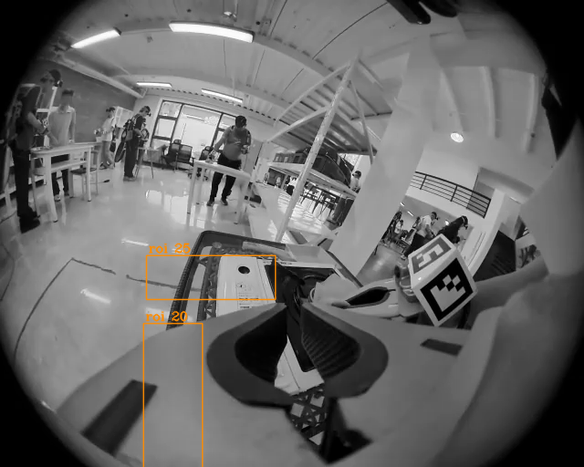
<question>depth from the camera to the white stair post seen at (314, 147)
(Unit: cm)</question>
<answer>72.1cm</answer>
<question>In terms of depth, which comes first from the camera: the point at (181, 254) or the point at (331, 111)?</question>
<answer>the point at (331, 111)</answer>
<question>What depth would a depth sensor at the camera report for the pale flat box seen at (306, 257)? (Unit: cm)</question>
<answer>58.4cm</answer>
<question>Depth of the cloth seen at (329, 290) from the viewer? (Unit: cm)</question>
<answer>25.5cm</answer>
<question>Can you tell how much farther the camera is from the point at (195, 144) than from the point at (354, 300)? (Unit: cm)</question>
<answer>354.0cm</answer>
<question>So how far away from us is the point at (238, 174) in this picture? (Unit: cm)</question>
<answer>181.3cm</answer>
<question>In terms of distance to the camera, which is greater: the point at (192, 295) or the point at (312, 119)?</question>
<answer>the point at (312, 119)</answer>
